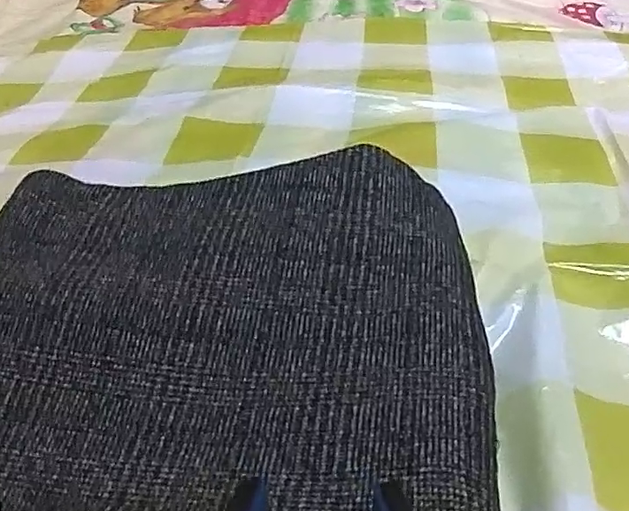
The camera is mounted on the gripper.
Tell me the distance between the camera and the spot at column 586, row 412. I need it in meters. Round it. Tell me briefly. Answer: 0.24 metres, roughly.
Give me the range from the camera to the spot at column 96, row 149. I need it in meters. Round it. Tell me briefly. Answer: Roughly 0.42 metres.
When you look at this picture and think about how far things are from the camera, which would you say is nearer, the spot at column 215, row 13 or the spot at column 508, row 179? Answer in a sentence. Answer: The spot at column 508, row 179 is closer.
